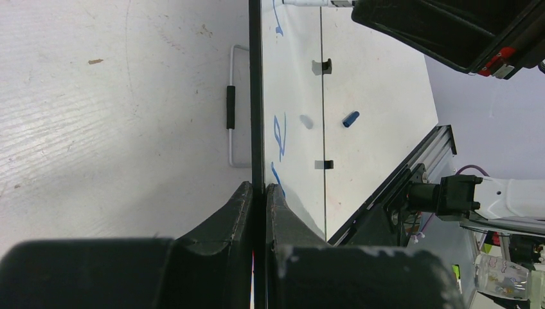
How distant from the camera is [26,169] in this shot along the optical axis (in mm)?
222

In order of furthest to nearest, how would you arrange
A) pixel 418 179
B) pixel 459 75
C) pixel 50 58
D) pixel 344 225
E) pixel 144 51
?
pixel 459 75, pixel 418 179, pixel 344 225, pixel 144 51, pixel 50 58

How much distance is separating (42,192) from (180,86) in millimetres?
159

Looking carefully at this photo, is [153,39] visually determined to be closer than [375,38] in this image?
Yes

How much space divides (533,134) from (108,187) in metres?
0.877

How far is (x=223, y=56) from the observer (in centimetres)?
33.9

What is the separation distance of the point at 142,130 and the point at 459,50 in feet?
0.882

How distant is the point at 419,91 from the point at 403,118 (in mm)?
114

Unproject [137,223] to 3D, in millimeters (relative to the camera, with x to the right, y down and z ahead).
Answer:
(-131, 64, 272)

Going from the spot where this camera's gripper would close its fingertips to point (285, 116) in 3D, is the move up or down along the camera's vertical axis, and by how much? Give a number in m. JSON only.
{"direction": "up", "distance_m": 0.043}

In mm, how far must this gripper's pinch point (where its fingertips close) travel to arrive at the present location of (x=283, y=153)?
31

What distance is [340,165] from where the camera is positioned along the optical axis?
1.560 feet

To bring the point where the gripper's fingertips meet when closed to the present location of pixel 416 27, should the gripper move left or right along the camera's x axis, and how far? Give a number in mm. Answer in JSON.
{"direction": "right", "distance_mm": 92}

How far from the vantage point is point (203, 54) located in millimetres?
322

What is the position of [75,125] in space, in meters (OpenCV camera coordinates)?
(-0.173, -0.029, 0.243)

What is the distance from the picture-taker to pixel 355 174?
19.80 inches

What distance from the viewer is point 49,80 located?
233 millimetres

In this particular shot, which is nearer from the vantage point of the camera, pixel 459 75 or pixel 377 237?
pixel 377 237

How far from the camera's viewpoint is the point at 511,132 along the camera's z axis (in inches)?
26.87

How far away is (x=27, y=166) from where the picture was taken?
0.222 metres

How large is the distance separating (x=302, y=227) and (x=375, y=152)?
1.648 ft

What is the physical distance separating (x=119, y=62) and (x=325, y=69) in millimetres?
300

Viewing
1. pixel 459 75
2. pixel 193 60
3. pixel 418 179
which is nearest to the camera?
pixel 193 60

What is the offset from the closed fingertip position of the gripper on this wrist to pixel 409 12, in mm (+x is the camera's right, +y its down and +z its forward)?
(86, -102, 11)

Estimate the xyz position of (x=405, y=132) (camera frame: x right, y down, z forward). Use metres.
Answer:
(0.307, -0.057, 0.630)

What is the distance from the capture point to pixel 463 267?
32.48 inches

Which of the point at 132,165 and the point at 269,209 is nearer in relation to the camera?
the point at 269,209
